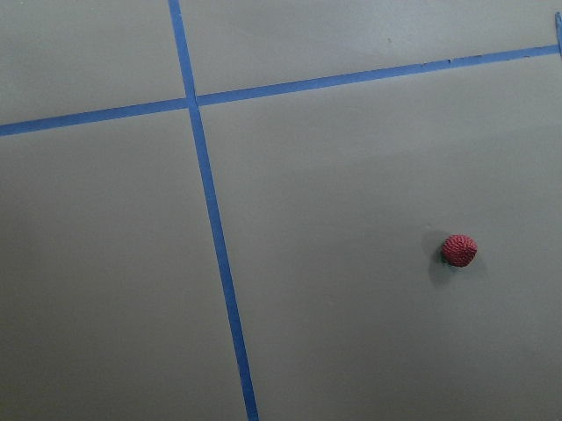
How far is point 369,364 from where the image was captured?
1.275ft

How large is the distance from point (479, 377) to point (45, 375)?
40.4 centimetres

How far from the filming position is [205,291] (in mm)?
373

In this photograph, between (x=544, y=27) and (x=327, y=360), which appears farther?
(x=544, y=27)

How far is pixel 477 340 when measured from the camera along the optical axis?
40.4 centimetres

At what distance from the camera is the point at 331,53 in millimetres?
402

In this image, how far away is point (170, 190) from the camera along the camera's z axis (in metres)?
0.374

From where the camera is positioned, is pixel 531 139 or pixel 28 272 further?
pixel 531 139

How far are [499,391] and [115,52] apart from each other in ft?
1.619

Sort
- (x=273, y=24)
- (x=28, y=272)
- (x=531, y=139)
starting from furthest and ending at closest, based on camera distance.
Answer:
(x=531, y=139) → (x=273, y=24) → (x=28, y=272)

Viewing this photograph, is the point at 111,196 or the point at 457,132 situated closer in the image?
the point at 111,196

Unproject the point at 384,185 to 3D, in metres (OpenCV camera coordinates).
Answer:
(0.101, -0.027, 0.402)

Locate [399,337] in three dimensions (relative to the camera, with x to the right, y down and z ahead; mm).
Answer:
(113, 120, 394)

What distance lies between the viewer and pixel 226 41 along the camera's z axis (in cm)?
39.0

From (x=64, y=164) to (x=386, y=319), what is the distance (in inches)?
13.00

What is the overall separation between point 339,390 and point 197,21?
374mm

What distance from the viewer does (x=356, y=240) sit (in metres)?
0.395

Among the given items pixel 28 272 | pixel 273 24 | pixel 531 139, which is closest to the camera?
pixel 28 272

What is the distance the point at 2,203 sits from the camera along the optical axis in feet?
1.164

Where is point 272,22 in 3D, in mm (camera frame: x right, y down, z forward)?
(-9, -185, 397)

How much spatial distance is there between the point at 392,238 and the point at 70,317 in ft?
0.996

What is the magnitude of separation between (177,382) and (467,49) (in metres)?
0.434

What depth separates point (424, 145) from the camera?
16.14 inches
